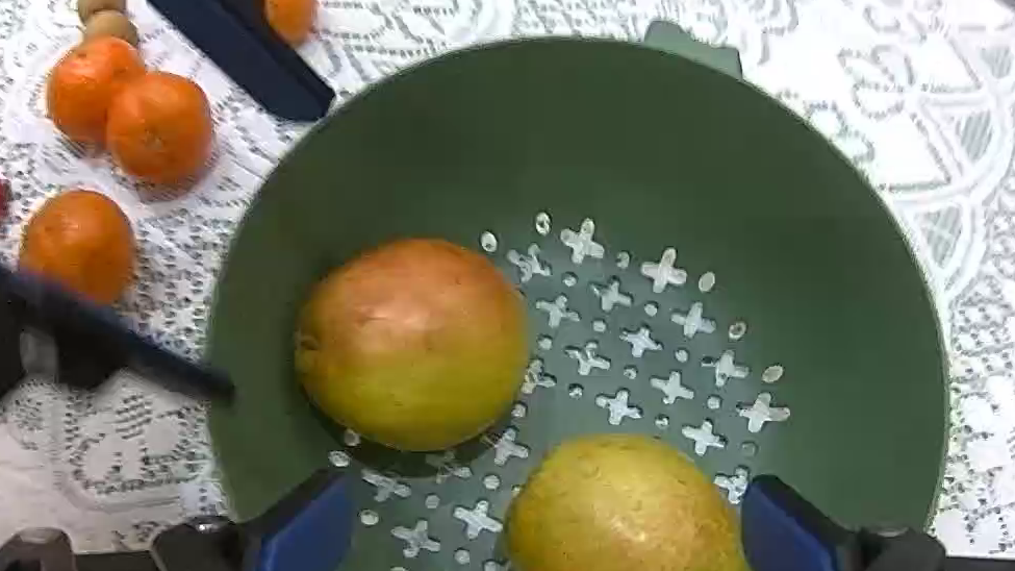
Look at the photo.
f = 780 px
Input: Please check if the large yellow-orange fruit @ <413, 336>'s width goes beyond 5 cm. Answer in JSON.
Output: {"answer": true}
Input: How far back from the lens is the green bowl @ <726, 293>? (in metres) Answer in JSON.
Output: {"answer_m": 0.278}
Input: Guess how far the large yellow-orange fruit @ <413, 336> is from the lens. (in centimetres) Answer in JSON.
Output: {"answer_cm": 21.1}
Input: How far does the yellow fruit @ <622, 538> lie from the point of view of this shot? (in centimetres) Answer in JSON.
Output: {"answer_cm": 18.8}
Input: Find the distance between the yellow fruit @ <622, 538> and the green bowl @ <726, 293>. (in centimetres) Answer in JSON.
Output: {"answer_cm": 11.8}
